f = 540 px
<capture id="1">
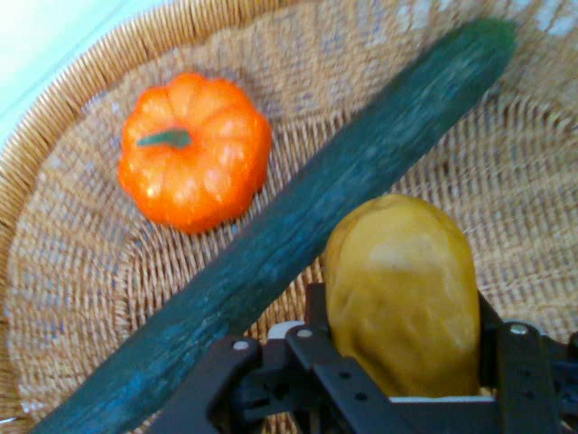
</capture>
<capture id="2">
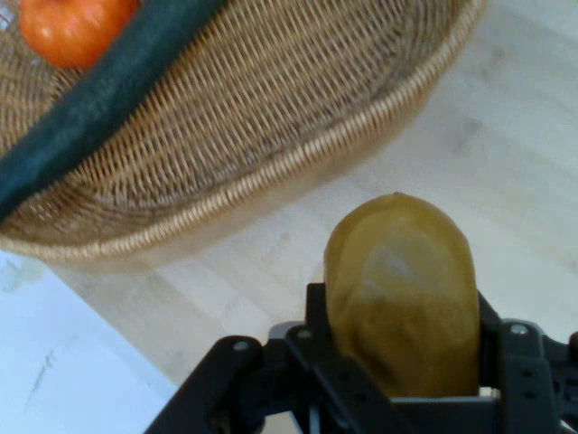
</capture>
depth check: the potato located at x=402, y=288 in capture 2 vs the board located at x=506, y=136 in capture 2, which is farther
The board.

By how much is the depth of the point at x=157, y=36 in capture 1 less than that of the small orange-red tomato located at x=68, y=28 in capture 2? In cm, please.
5.4 cm.

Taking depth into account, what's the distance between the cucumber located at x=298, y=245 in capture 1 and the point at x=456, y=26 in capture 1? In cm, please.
14.8 cm.

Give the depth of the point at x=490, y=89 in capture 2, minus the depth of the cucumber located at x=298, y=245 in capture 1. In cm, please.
7.4 cm.

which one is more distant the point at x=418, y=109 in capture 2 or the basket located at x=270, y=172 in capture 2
The point at x=418, y=109 in capture 2.

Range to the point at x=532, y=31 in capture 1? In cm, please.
28.6 cm.

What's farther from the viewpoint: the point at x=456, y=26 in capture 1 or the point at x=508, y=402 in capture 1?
The point at x=456, y=26 in capture 1.

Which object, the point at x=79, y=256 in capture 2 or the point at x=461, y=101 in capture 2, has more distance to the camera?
The point at x=461, y=101 in capture 2.

